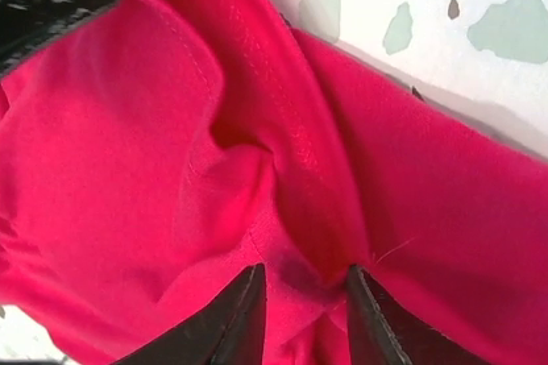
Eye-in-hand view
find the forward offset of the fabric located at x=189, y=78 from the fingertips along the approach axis 0.067 meters
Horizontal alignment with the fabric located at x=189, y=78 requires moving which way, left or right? Left
